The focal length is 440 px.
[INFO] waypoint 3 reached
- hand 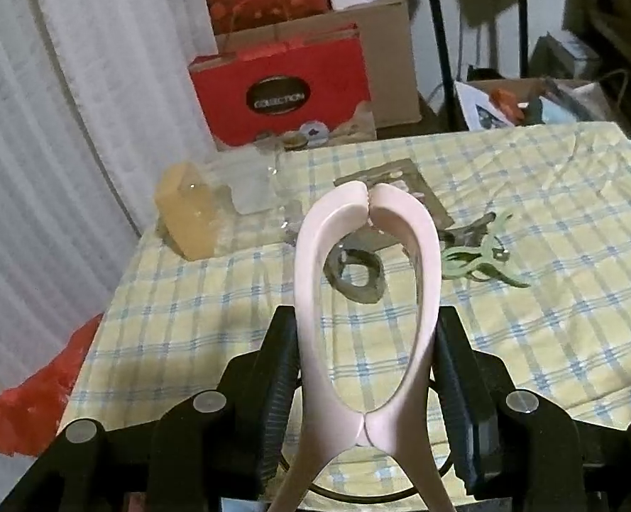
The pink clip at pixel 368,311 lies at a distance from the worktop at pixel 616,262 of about 21.5 centimetres.
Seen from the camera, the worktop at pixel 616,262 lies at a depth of 30.5 centimetres.
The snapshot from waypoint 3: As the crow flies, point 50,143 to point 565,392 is 56.1 centimetres.
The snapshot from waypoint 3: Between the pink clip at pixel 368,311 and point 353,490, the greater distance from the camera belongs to the pink clip at pixel 368,311.
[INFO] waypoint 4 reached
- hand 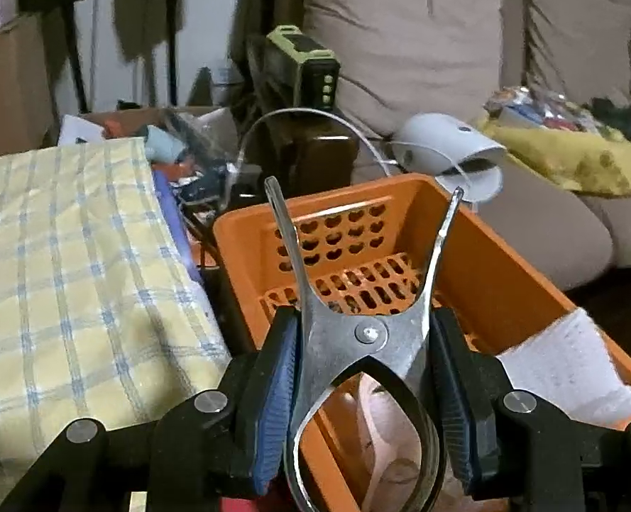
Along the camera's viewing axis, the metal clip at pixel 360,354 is 10.7 centimetres out.
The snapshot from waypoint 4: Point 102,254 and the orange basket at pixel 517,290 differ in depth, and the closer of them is point 102,254.
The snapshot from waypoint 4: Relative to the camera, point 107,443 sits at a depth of 7.4 centimetres.
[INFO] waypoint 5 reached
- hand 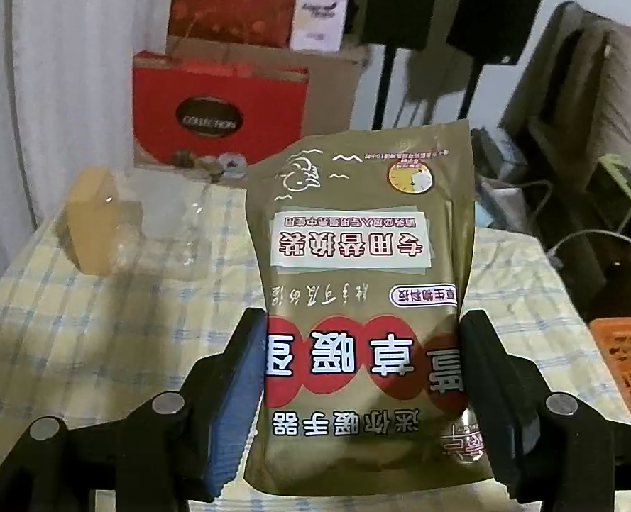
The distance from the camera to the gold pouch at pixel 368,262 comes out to 12.6 centimetres.
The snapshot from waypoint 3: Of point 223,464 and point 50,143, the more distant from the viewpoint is point 50,143.
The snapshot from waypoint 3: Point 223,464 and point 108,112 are 50.1 centimetres apart.
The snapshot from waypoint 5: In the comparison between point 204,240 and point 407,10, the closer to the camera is point 204,240.
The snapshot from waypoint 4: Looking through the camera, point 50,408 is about 19.0 centimetres away.
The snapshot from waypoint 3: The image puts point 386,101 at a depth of 81.4 centimetres.
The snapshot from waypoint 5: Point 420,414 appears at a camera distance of 10.6 centimetres.
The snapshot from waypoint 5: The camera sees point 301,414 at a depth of 10.8 centimetres.
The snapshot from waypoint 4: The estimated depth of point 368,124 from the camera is 84.7 centimetres.
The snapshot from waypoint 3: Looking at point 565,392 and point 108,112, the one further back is point 108,112.
